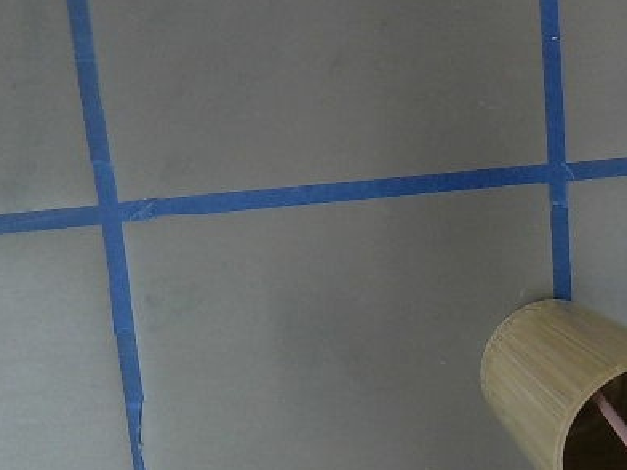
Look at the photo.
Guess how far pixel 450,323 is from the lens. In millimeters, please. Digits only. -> 400
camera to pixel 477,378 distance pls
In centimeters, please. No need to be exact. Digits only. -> 40
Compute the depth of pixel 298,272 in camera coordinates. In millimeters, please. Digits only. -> 398
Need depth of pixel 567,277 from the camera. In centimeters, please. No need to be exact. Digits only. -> 40
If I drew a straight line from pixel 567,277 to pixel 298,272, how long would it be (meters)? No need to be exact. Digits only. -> 0.15
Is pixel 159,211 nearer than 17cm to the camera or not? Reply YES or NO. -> NO
